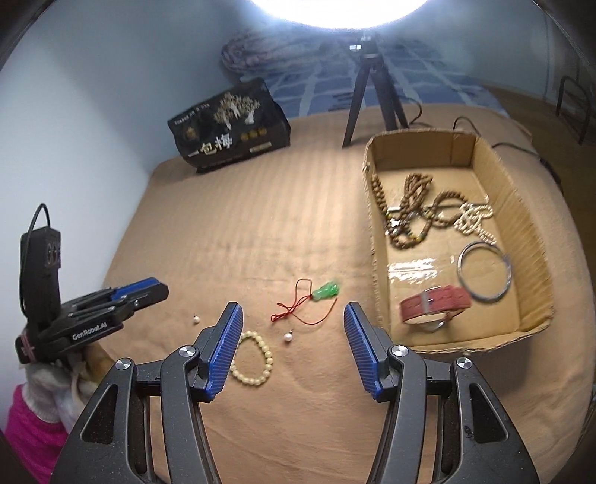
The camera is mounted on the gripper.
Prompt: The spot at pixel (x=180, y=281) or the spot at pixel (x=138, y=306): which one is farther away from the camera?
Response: The spot at pixel (x=180, y=281)

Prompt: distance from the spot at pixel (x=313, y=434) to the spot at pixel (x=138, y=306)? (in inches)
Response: 8.1 in

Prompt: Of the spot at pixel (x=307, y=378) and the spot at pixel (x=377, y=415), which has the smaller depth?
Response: The spot at pixel (x=377, y=415)

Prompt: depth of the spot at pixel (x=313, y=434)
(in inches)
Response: 6.6 in

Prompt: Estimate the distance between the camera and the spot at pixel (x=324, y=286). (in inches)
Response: 9.7 in

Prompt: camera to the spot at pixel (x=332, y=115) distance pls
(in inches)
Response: 16.6 in

